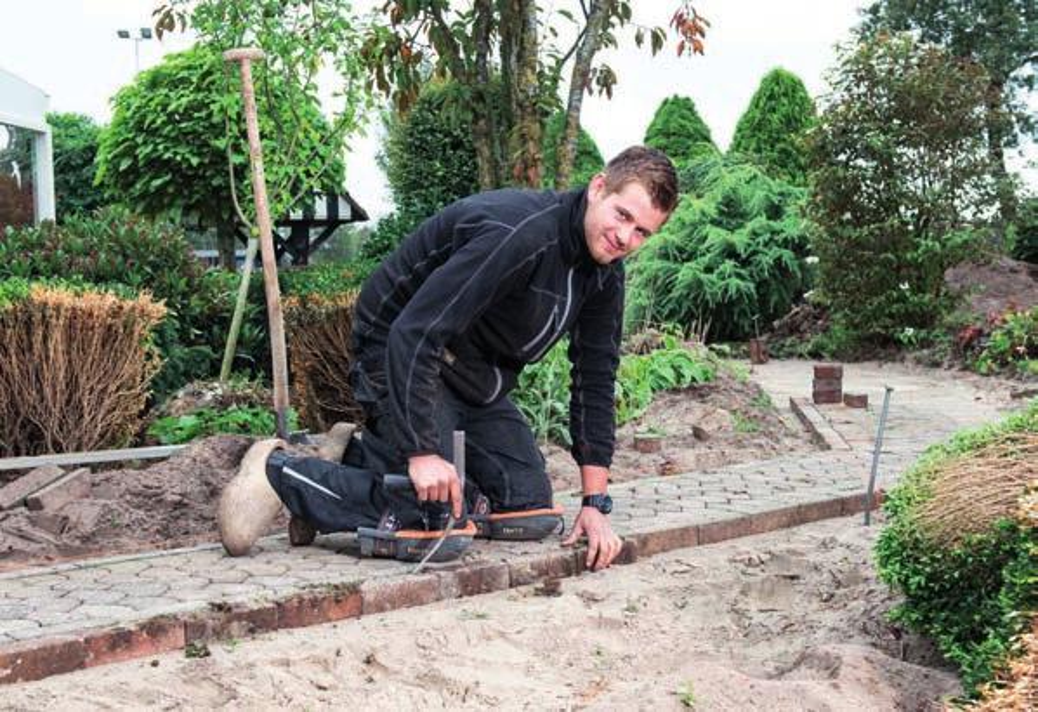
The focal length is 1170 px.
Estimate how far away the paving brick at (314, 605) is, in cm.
374.6
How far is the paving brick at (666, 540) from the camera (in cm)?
478.5
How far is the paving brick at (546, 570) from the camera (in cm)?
431.2
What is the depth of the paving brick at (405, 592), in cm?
392.0
